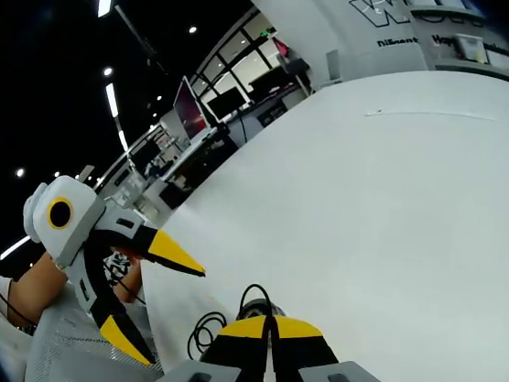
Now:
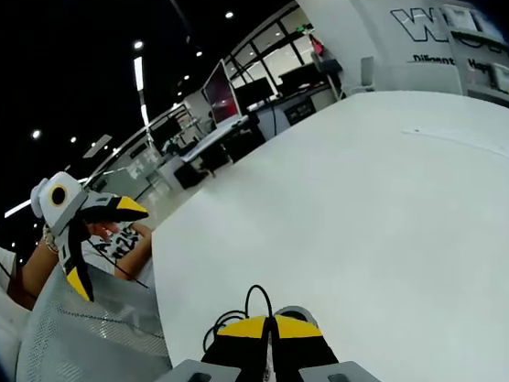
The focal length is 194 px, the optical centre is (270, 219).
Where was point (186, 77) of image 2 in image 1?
[158, 98]
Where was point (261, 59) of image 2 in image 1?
[230, 69]
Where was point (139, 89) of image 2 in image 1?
[114, 115]
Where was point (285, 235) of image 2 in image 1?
[254, 234]
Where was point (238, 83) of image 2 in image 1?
[210, 97]
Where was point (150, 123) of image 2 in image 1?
[130, 148]
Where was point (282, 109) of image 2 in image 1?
[255, 116]
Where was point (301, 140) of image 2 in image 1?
[270, 142]
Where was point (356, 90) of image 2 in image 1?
[325, 84]
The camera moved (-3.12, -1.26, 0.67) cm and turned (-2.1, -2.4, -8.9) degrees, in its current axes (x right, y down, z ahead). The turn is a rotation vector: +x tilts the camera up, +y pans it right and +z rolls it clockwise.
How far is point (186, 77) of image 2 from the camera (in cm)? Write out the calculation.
Same point in image 1: (158, 98)
Lens distortion: too large to triangulate
Depth by eye: about 292.8 cm
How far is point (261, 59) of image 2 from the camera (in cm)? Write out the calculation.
Same point in image 1: (230, 69)
Lens distortion: too large to triangulate
Depth by eye: about 253.9 cm
